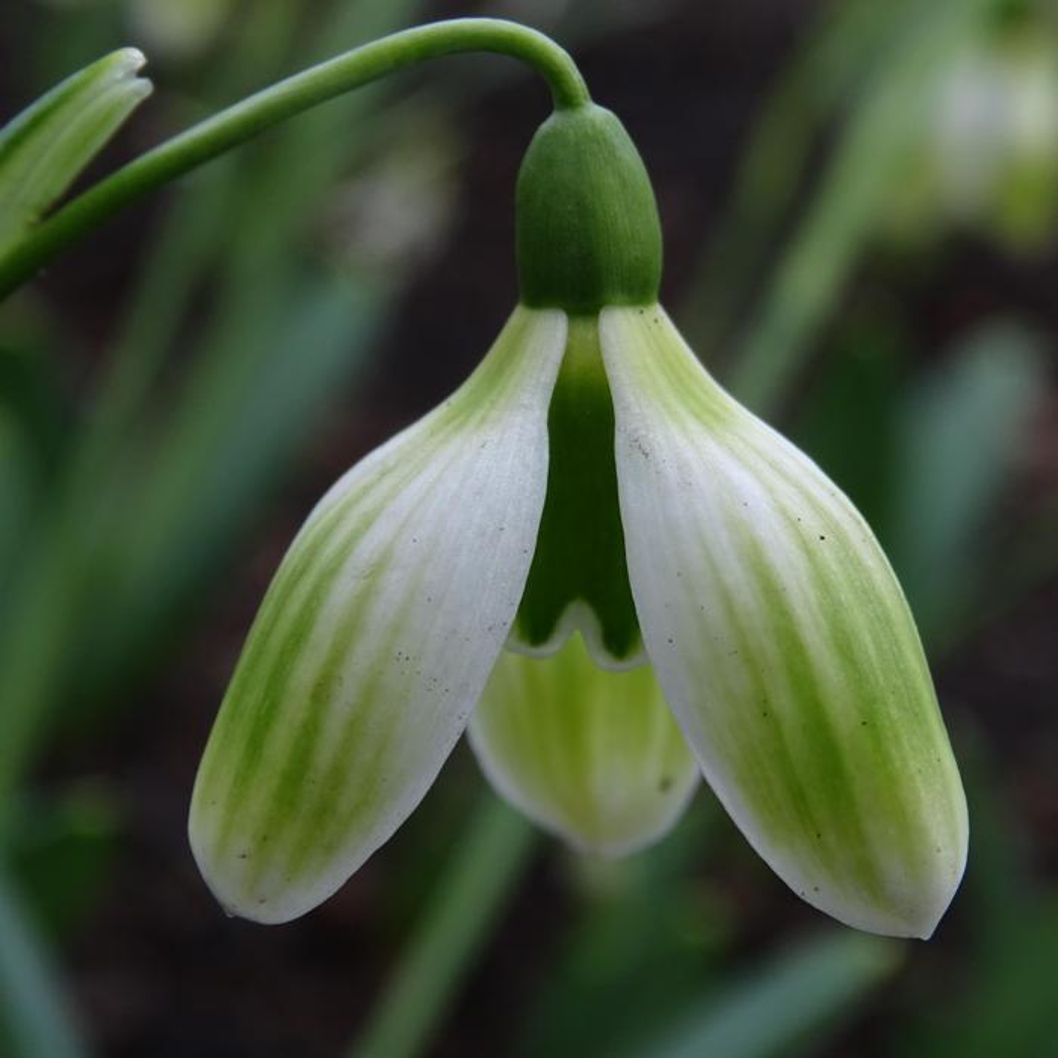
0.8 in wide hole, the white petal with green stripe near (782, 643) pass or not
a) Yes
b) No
a
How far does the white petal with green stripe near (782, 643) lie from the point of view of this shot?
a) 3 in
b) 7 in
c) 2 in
a
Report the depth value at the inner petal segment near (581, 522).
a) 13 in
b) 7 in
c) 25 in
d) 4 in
d
